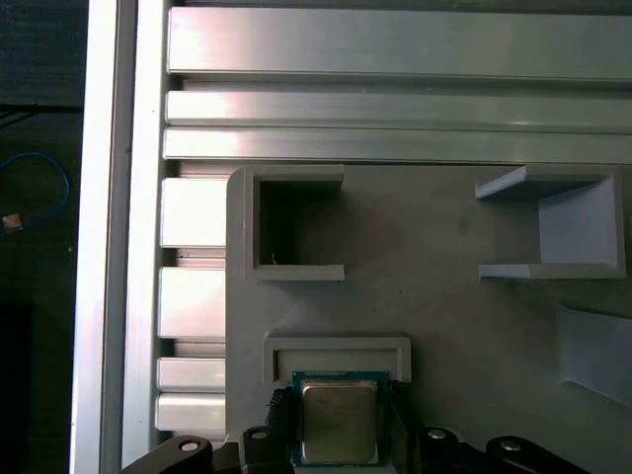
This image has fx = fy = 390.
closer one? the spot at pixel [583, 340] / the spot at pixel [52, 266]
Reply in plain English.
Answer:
Of the spot at pixel [52, 266] and the spot at pixel [583, 340], the one nearer the lens is the spot at pixel [583, 340].
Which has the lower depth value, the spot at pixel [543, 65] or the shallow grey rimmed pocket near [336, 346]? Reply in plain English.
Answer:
When the spot at pixel [543, 65] and the shallow grey rimmed pocket near [336, 346] are compared by distance to the camera, the closer is the shallow grey rimmed pocket near [336, 346].
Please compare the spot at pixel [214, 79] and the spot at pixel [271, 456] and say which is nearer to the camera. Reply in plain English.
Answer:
Between the spot at pixel [214, 79] and the spot at pixel [271, 456], the lens is nearest to the spot at pixel [271, 456].
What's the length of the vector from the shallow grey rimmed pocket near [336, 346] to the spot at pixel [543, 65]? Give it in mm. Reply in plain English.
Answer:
The estimated distance from the spot at pixel [543, 65] to the shallow grey rimmed pocket near [336, 346] is 159 millimetres.
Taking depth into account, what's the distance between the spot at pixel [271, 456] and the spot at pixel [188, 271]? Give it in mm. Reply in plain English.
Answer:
As the crow flies, the spot at pixel [271, 456] to the spot at pixel [188, 271] is 99 millimetres.
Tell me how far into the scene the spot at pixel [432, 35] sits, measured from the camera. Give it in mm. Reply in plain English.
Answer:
In camera coordinates, the spot at pixel [432, 35] has a depth of 179 millimetres.
